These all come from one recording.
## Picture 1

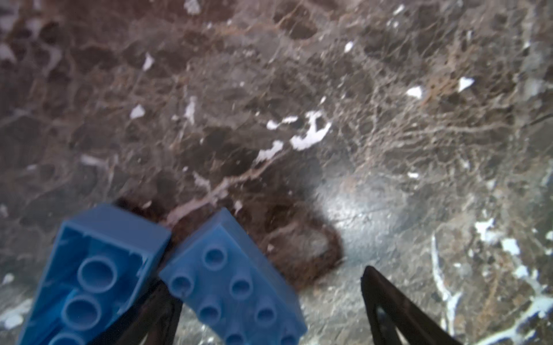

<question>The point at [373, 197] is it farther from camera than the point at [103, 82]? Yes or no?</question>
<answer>Yes.</answer>
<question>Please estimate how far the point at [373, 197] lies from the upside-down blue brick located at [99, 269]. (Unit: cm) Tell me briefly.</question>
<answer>Estimated: 12.6 cm.</answer>
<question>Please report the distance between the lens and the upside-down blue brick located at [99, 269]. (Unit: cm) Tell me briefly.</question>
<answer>7.4 cm from the camera.</answer>
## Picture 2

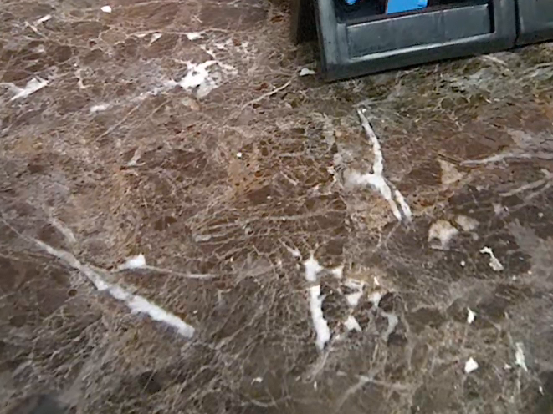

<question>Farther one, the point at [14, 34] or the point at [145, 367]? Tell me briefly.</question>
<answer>The point at [14, 34], I'd say.</answer>
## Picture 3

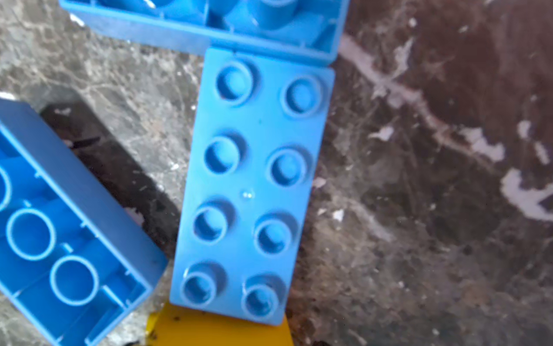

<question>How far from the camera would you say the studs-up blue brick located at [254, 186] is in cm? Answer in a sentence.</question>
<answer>I'd say 7.5 cm.</answer>
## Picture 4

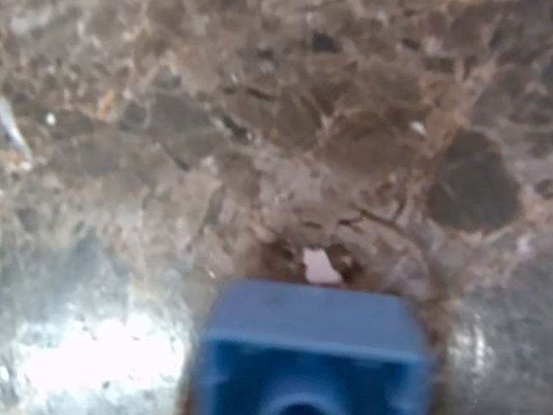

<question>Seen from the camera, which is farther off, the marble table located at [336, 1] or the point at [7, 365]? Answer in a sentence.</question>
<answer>I think the point at [7, 365].</answer>
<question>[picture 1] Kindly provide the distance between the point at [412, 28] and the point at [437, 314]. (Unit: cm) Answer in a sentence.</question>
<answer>It's about 15.5 cm.</answer>
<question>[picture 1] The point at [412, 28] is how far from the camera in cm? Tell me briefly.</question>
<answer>Depth: 9.4 cm.</answer>
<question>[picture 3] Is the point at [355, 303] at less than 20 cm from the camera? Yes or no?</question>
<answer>Yes.</answer>
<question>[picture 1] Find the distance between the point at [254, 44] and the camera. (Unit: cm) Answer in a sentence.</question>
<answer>The camera is 8.7 cm from the point at [254, 44].</answer>
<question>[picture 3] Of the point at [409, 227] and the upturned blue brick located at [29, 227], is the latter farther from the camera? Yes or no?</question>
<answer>No.</answer>
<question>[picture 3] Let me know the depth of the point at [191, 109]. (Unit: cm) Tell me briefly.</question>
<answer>About 9.0 cm from the camera.</answer>
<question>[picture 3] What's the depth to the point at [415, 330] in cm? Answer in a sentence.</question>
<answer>It's 10.6 cm away.</answer>
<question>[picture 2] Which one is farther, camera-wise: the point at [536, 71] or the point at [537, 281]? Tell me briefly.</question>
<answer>Farther: the point at [536, 71]</answer>
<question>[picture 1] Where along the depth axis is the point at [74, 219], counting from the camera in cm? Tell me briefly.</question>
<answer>Around 6.9 cm.</answer>
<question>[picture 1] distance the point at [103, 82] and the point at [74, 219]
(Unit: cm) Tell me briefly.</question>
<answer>Approximately 5.3 cm.</answer>
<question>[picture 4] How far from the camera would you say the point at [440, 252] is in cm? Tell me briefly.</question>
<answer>Estimated at 8.9 cm.</answer>
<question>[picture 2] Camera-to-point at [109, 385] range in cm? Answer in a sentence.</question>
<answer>It's 24.2 cm away.</answer>
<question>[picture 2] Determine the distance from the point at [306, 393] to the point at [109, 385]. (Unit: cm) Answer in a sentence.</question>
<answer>It's about 7.7 cm.</answer>
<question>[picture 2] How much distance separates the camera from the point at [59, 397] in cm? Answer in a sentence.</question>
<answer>The camera is 24.0 cm from the point at [59, 397].</answer>
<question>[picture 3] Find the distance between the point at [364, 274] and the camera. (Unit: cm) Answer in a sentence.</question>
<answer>It's 10.2 cm away.</answer>
